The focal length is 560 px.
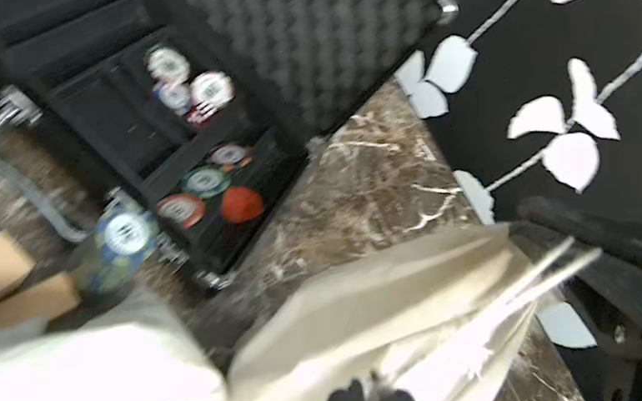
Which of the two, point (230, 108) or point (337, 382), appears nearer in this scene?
point (337, 382)

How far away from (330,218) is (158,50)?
0.802ft

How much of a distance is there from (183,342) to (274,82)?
318 mm

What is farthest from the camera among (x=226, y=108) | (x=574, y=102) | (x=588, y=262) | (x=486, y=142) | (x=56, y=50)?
(x=486, y=142)

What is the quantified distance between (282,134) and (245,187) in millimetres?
87

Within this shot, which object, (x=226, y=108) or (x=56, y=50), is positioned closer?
(x=56, y=50)

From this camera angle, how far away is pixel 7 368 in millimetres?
258

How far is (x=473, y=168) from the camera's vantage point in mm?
918

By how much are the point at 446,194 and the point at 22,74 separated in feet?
1.84

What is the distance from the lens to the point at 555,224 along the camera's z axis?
23.2 cm

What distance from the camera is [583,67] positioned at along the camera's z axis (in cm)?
77.1

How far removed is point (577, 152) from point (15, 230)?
27.74 inches

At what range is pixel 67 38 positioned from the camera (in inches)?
19.70

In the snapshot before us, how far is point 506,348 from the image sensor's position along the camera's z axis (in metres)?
0.24

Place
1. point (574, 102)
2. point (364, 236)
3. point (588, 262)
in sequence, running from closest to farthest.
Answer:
point (588, 262) → point (364, 236) → point (574, 102)

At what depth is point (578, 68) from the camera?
2.547 ft

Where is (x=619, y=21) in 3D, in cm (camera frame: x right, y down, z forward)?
(42.1, -23.6, 72.7)

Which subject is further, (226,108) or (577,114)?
(577,114)

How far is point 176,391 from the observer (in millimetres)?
338

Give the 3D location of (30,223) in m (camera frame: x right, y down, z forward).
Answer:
(-0.206, 0.010, 0.430)

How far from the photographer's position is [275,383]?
0.35m

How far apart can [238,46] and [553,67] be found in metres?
0.49

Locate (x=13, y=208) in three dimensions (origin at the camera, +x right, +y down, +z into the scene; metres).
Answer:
(-0.216, 0.001, 0.426)
